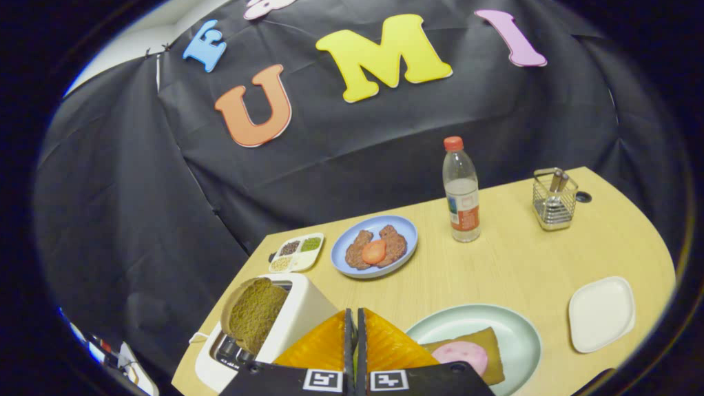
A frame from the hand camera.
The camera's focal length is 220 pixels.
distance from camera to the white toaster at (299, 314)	181 millimetres
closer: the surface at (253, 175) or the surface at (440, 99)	the surface at (440, 99)
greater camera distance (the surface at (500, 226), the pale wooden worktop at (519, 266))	the surface at (500, 226)
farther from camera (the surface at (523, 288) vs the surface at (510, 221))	the surface at (510, 221)
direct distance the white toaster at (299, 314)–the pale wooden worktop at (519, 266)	365 millimetres
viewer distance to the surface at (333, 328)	106 millimetres
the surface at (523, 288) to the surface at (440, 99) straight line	618 millimetres
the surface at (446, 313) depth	248 millimetres
